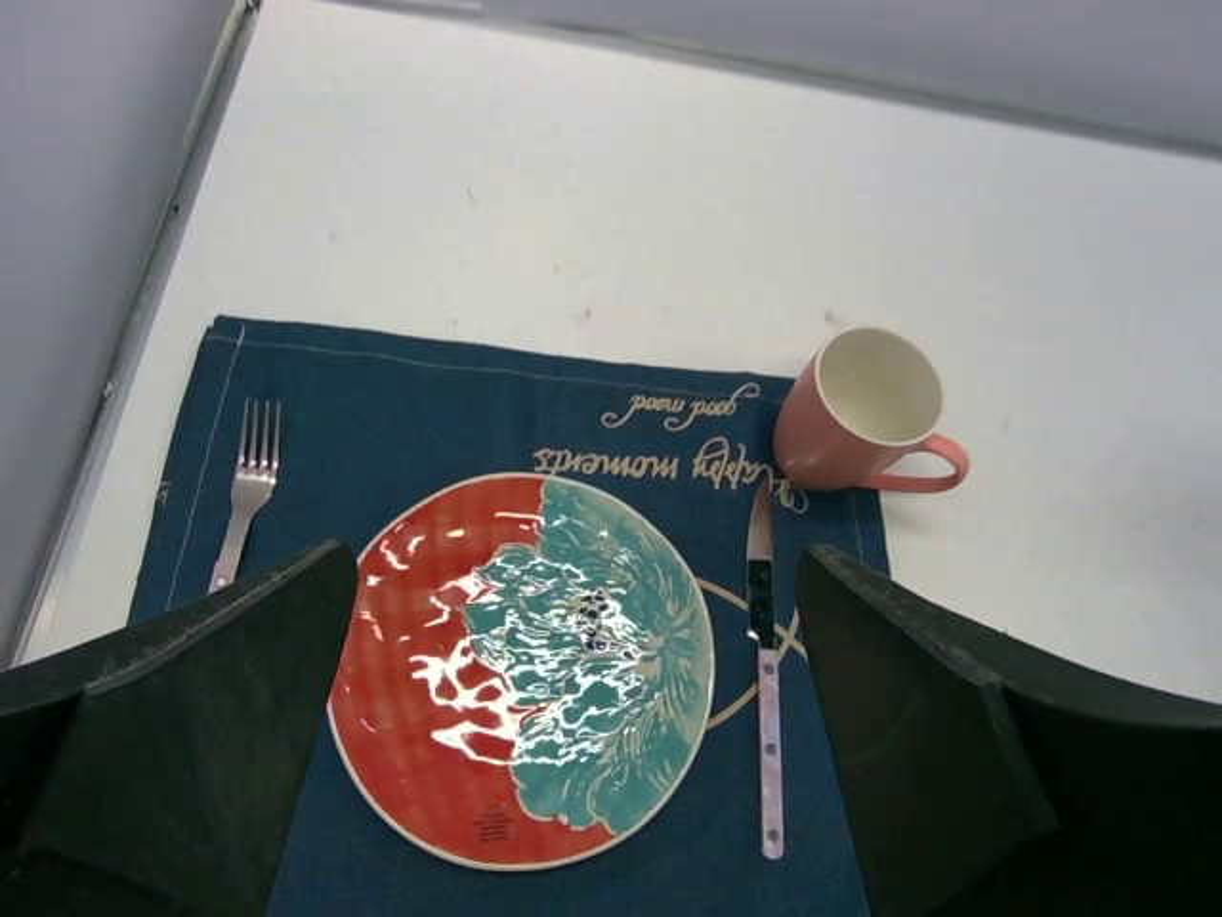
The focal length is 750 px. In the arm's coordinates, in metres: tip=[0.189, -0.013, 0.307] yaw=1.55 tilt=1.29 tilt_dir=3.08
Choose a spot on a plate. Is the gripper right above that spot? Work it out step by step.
Plate: pixel (520, 669)
Going straight down, the gripper lands at: (511, 704)
Gap right in the image ≈ 0.004 m
Gap up in the image ≈ 0.019 m
Image right, in the arm's axes = (cos(yaw), sin(yaw)) = (cos(1.55), sin(1.55)) = (0.021, 1.000)
Image up, in the arm's axes = (-sin(yaw), cos(yaw)) = (-1.000, 0.021)
Move = gap right × image right + gap up × image up = 0.004 × (0.021, 1.000) + 0.019 × (-1.000, 0.021) = (-0.019, 0.004) m
Goal = tip + move = (0.189, -0.013) + (-0.019, 0.004) = (0.170, -0.009) m
Distance to move = √((-0.019)² + 0.004²) = 0.019 m
Lined up (within 0.02 m)? 0.019 < 0.02, so yes
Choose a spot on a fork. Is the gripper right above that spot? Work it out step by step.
Fork: pixel (245, 488)
Going straight down, the gripper lands at: (511, 704)
Gap right in the image ≈ -0.167 m
Gap up in the image ≈ 0.122 m
Image right, in the arm's axes = (cos(yaw), sin(yaw)) = (cos(1.55), sin(1.55)) = (0.021, 1.000)
Image up, in the arm's axes = (-sin(yaw), cos(yaw)) = (-1.000, 0.021)
Move = gap right × image right + gap up × image up = -0.167 × (0.021, 1.000) + 0.122 × (-1.000, 0.021) = (-0.126, -0.164) m
Goal = tip + move = (0.189, -0.013) + (-0.126, -0.164) = (0.063, -0.177) m
Distance to move = √((-0.126)² + (-0.164)²) = 0.207 m
Lined up (within 0.02 m)? 0.207 ≥ 0.02, so no
